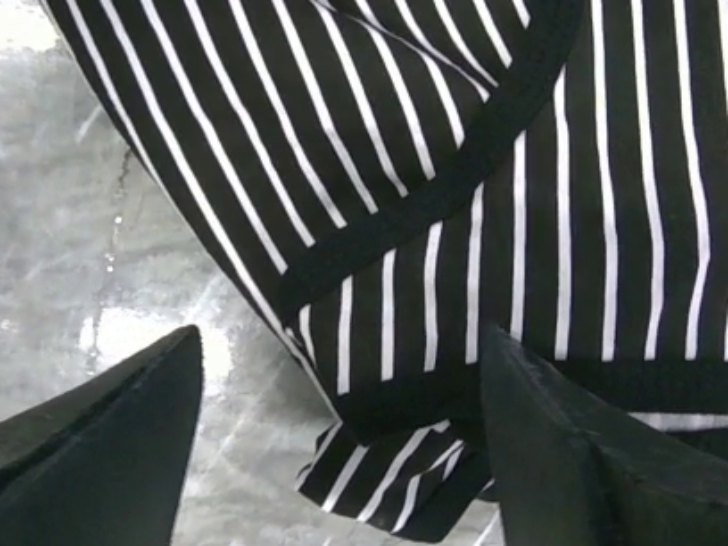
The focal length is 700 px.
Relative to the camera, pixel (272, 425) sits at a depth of 203 millimetres.
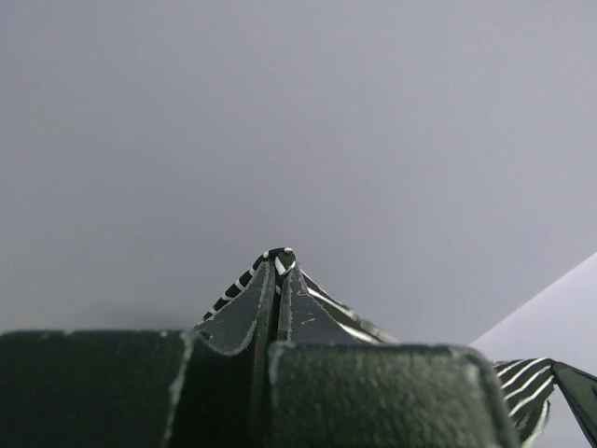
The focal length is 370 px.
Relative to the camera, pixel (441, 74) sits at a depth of 314 millimetres.
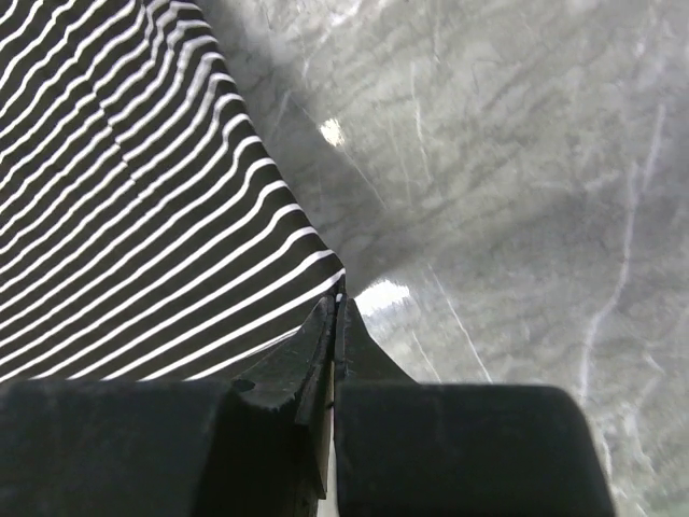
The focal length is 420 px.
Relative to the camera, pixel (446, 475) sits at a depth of 29 millimetres.
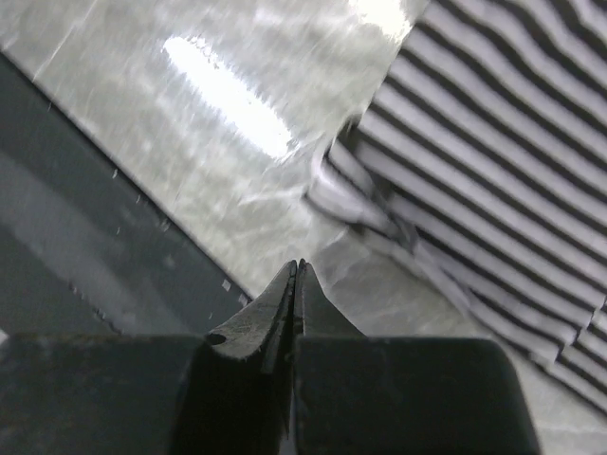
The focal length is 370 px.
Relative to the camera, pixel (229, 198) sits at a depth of 171 millimetres.
